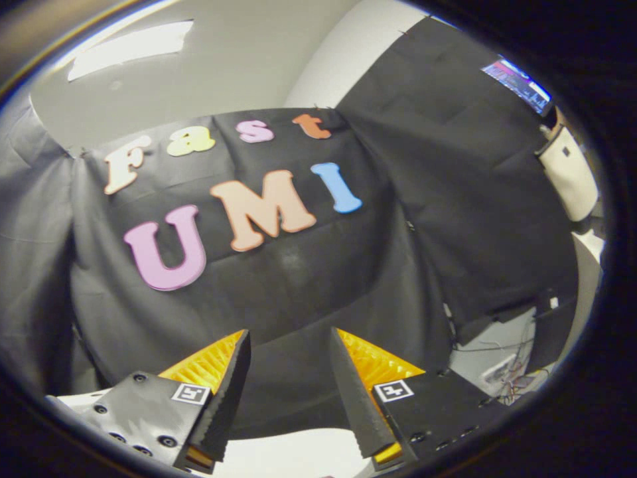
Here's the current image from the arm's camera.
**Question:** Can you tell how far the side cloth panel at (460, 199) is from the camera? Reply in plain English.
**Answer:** From the lens, the side cloth panel at (460, 199) is about 0.909 m away.

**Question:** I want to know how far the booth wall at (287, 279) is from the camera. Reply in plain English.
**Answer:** The distance from the camera to the booth wall at (287, 279) is 0.698 m.

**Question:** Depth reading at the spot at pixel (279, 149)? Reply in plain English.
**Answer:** The z-distance from the camera to the spot at pixel (279, 149) is 0.928 m.

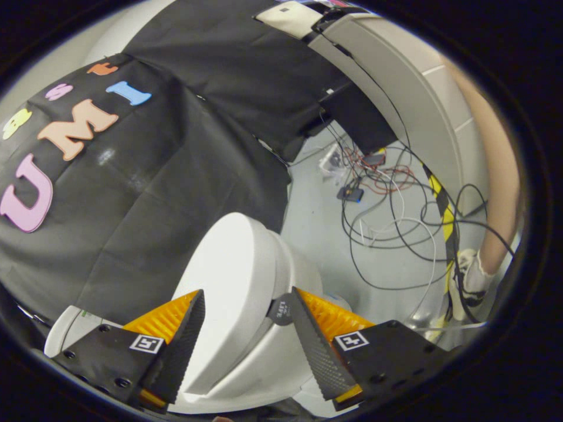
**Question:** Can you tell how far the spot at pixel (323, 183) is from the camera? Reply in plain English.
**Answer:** From the lens, the spot at pixel (323, 183) is about 0.888 m away.

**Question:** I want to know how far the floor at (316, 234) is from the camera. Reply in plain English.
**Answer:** The distance from the camera to the floor at (316, 234) is 0.729 m.

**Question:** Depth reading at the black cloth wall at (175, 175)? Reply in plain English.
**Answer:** The z-distance from the camera to the black cloth wall at (175, 175) is 0.720 m.

